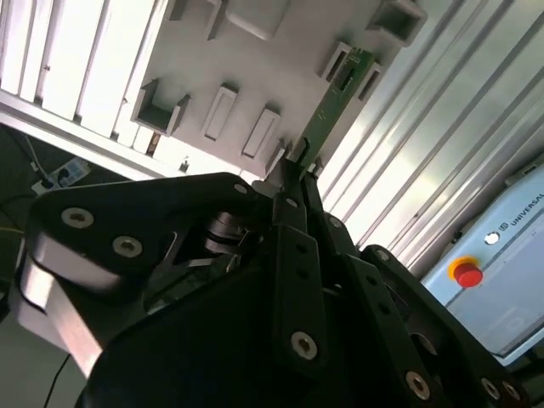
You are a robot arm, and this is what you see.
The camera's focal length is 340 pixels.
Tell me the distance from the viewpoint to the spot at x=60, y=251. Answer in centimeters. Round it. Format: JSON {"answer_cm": 7}
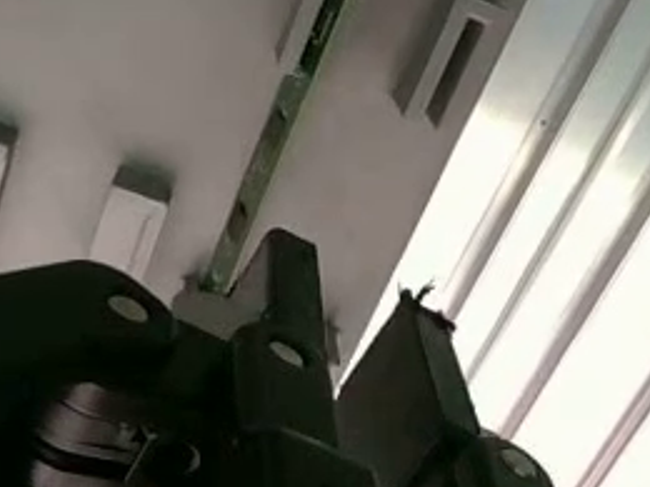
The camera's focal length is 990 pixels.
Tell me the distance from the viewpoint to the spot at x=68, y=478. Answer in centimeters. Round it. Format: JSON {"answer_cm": 10}
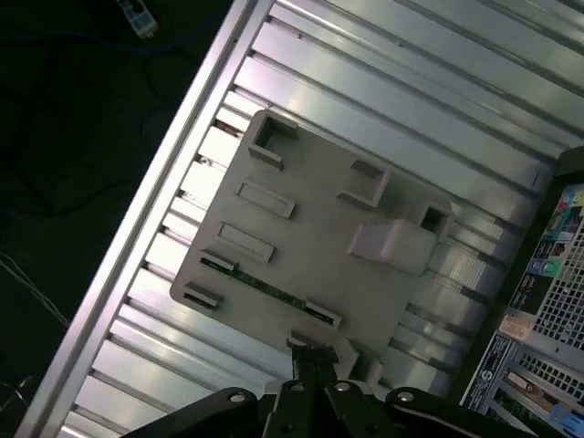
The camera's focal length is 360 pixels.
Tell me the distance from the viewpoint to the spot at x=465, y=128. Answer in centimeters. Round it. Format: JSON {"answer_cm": 37}
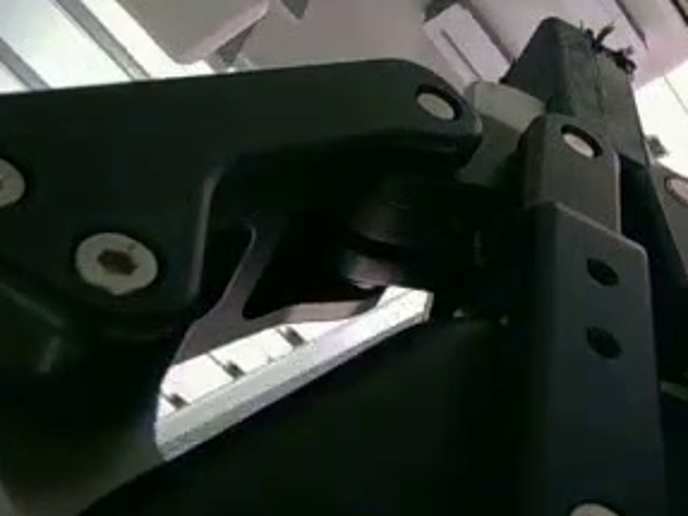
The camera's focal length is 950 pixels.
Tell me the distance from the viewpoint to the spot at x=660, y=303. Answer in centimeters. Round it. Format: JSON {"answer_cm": 11}
